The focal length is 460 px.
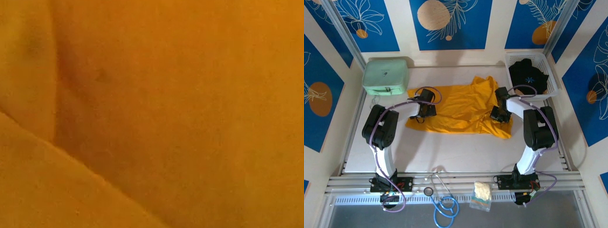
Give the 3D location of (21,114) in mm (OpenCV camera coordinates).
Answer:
(-25, 0, 87)

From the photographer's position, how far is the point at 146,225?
0.298 ft

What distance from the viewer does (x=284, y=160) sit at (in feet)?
0.311

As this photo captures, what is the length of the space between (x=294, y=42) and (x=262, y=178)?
0.027 meters

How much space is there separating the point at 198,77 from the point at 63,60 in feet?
0.087

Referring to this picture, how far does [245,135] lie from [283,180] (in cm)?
1.2

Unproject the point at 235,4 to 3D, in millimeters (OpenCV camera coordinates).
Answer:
(16, -22, 93)

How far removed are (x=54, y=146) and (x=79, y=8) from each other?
28 mm

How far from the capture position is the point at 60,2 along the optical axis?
0.089 metres

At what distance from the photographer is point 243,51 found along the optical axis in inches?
3.69

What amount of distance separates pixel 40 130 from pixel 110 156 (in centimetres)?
1.5

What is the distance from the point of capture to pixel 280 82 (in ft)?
0.310

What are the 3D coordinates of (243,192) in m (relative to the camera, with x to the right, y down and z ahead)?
(0.018, 0.015, 0.094)

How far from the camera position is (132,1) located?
91 mm

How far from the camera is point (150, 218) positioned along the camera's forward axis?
9.2 cm

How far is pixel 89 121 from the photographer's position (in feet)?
0.298

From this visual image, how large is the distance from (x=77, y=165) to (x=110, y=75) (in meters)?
0.019

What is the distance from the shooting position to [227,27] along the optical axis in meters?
0.093
